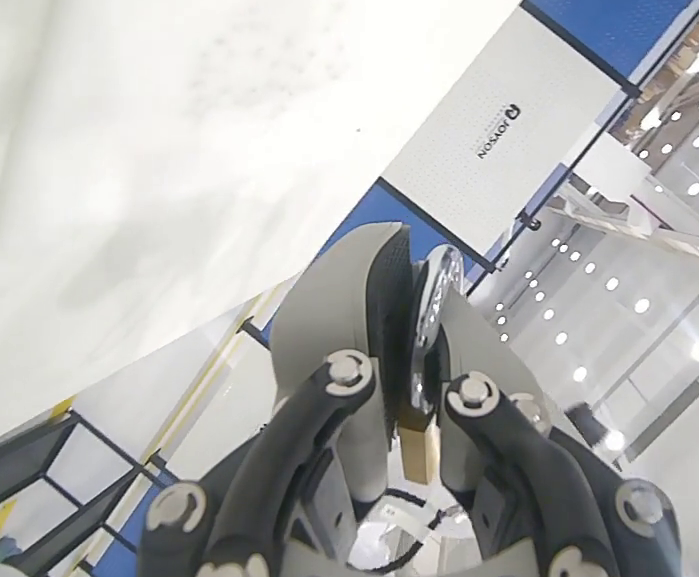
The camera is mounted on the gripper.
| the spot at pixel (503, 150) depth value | 3.06 metres |
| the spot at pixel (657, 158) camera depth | 8.11 metres |
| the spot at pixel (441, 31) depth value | 0.44 metres |
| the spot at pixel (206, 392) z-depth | 4.38 metres |
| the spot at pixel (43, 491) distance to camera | 2.92 metres |
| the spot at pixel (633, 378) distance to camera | 7.53 metres |
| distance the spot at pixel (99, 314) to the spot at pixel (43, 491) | 3.23 metres |
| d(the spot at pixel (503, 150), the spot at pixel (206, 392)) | 3.18 metres |
